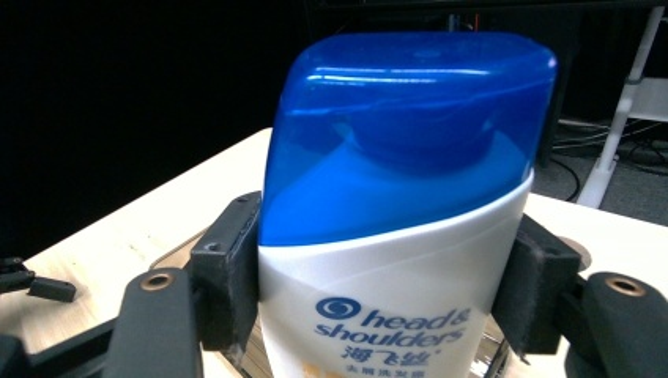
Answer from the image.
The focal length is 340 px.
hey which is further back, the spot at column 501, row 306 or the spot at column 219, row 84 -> the spot at column 219, row 84
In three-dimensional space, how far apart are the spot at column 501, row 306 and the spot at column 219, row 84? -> 118 cm
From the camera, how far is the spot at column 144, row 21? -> 91 cm
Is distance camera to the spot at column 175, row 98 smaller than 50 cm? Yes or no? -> no
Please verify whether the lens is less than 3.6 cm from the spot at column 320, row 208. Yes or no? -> no
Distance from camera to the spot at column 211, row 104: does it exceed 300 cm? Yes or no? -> no
